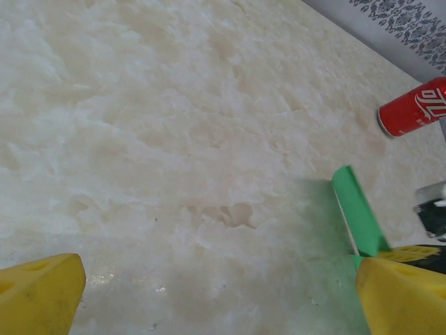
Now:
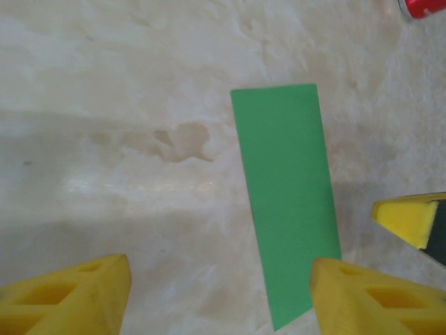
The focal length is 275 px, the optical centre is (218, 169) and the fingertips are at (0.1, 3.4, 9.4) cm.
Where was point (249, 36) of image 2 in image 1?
[275, 151]
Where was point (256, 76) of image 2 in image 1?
[280, 175]
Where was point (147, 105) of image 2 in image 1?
[217, 191]
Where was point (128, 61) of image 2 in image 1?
[207, 166]
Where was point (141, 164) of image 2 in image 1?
[213, 226]
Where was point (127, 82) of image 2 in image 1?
[206, 178]
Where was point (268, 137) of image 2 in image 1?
[292, 215]
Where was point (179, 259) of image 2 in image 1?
[234, 294]
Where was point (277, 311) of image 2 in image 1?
out of view
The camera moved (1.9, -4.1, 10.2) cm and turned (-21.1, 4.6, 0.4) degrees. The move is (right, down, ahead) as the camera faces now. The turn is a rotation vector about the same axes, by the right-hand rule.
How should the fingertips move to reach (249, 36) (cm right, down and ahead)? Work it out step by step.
Match in image 1: (275, 151)
Lens distortion: small
Without the rotation = (275, 151) rotated by (21.1, -4.6, -0.4) degrees = (256, 42)
Parallax in x = 256 − 249 = 7 px, too small to triangulate
Depth by eye ≈ 21.3 cm
Right of the camera = (x − centre x) × depth / focal length = (249 − 218) × 21.3 / 275 = 2.4 cm
Down from the camera = (y − centre y) × depth / focal length = (36 − 169) × 21.3 / 275 = -10.3 cm
Offset = (right, down, depth) − fingertips = (2.4, -10.3, 21.3) − (0.1, 3.4, 9.4) = (2.3, -13.7, 11.9) cm
If I closed now, would that point be between the fingertips? no
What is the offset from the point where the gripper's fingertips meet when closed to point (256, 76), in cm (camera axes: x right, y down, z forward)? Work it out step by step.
Match in image 1: (280, 175)
Lens distortion: small
Without the rotation = (280, 175) rotated by (21.1, -4.6, -0.4) degrees = (260, 70)
Parallax in y = 70 − 76 = -6 px, too small to triangulate
Depth by eye ≈ 21.6 cm
Right of the camera = (x − centre x) × depth / focal length = (256 − 218) × 21.6 / 275 = 3.0 cm
Down from the camera = (y − centre y) × depth / focal length = (76 − 169) × 21.6 / 275 = -7.3 cm
Offset = (right, down, depth) − fingertips = (3.0, -7.3, 21.6) − (0.1, 3.4, 9.4) = (2.9, -10.7, 12.2) cm
If I closed now, would that point be between the fingertips? no
